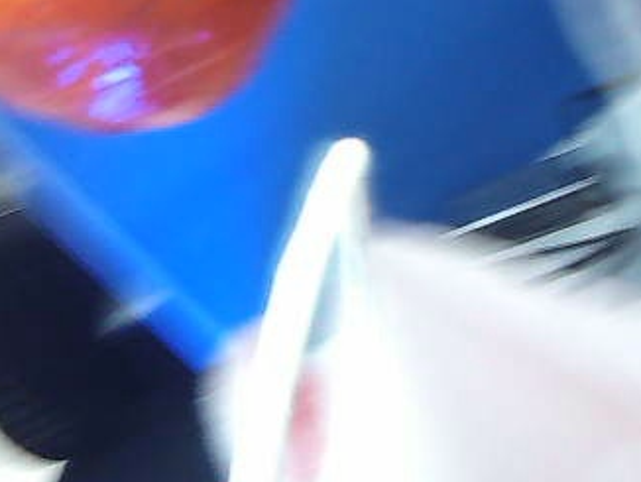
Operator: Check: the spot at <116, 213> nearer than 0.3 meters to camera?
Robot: Nope
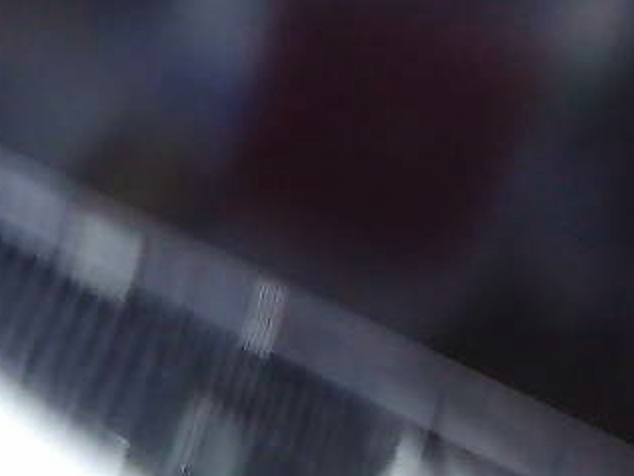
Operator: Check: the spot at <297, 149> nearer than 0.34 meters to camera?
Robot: Nope
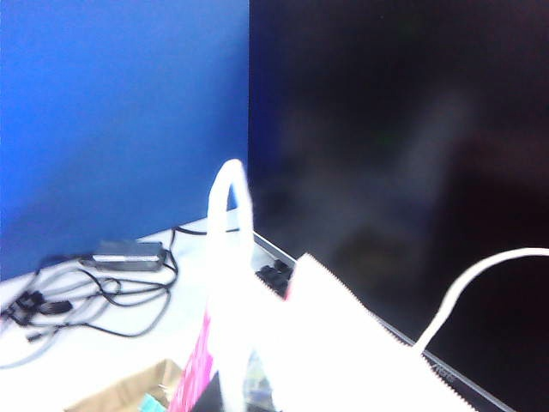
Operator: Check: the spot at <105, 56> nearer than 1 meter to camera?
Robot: Yep
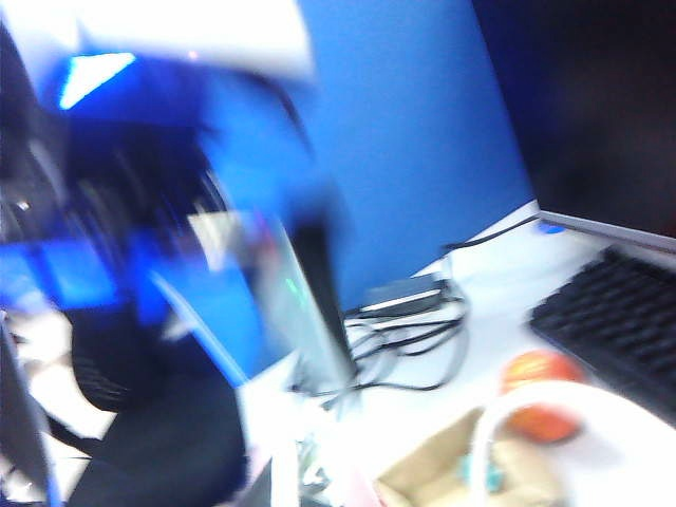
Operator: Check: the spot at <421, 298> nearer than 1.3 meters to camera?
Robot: Yep
